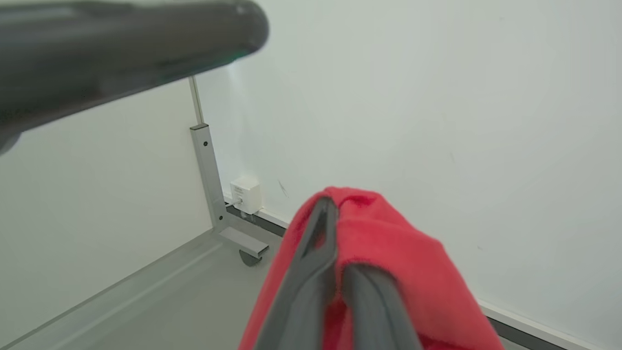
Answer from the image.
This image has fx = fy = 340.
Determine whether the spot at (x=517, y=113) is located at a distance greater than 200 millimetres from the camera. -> Yes
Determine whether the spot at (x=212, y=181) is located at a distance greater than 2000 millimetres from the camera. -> No
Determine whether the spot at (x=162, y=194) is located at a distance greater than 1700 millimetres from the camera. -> No
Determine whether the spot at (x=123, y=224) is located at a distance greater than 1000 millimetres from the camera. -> No
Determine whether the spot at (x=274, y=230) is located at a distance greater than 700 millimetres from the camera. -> Yes
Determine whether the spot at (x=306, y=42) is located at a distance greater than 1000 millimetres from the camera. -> No
